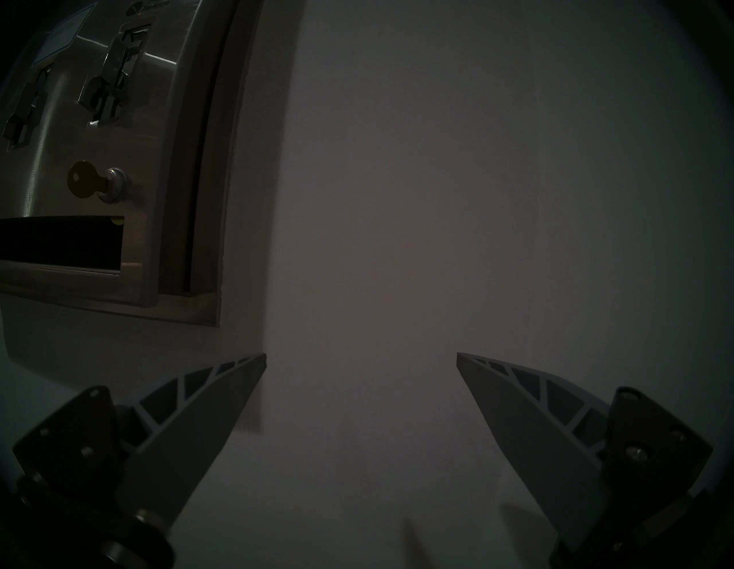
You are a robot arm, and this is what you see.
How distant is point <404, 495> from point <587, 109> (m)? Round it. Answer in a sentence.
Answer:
The direct distance between point <587, 109> and point <404, 495> works out to 0.38 metres.
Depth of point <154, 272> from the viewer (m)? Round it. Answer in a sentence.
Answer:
From the viewpoint of this photo, point <154, 272> is 0.16 metres away.
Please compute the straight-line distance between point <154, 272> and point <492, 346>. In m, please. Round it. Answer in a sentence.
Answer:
Taking depth into account, point <154, 272> and point <492, 346> are 0.25 metres apart.
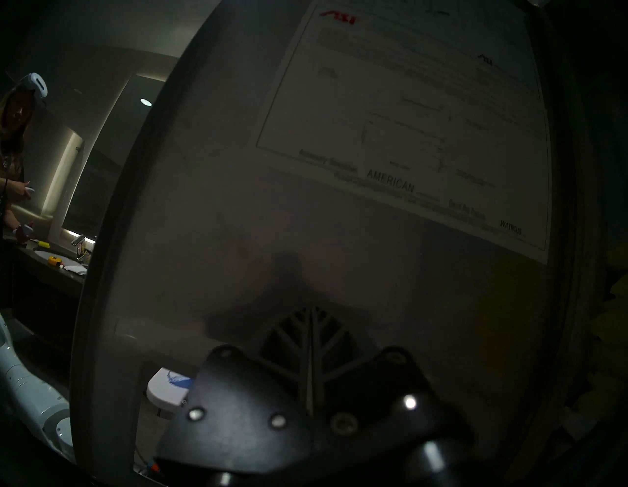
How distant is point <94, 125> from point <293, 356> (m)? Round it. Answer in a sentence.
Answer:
The direct distance between point <293, 356> and point <94, 125> works out to 2.71 metres.
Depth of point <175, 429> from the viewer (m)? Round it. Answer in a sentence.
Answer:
From the viewpoint of this photo, point <175, 429> is 0.05 metres away.
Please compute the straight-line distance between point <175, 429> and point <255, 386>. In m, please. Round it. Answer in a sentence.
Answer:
Taking depth into account, point <175, 429> and point <255, 386> are 0.02 metres apart.
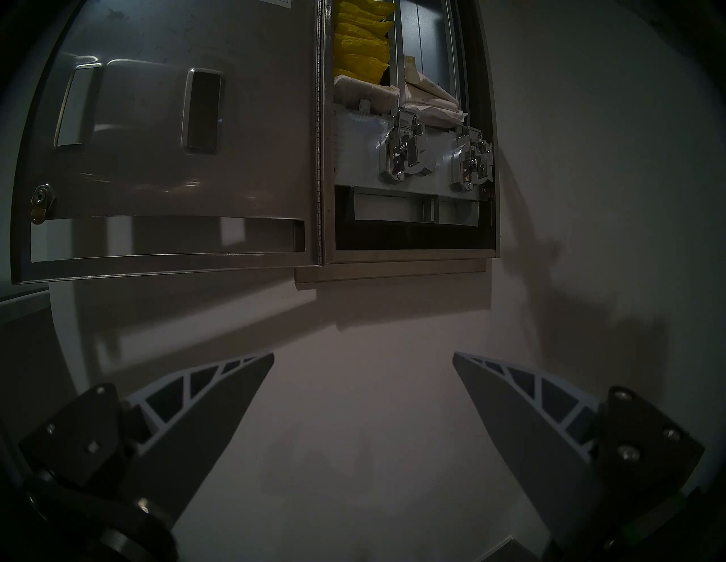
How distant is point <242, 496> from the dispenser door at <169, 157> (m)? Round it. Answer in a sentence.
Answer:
The direct distance between the dispenser door at <169, 157> and point <242, 496> works out to 0.42 metres.
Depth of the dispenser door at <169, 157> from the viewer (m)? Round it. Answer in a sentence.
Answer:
From the viewpoint of this photo, the dispenser door at <169, 157> is 0.23 metres away.
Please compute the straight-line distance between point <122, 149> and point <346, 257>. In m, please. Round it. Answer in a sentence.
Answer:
Taking depth into account, point <122, 149> and point <346, 257> are 0.24 metres apart.
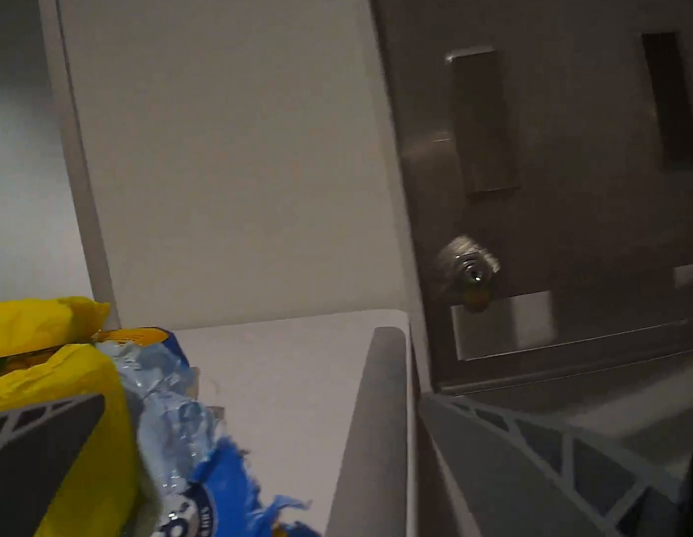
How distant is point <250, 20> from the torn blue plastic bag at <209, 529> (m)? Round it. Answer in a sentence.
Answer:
The direct distance between the torn blue plastic bag at <209, 529> and point <250, 20> works out to 0.66 metres.
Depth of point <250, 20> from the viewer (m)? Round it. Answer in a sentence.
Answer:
From the viewpoint of this photo, point <250, 20> is 0.63 metres away.
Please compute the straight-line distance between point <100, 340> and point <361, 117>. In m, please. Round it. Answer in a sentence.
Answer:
Taking depth into account, point <100, 340> and point <361, 117> are 0.48 metres apart.
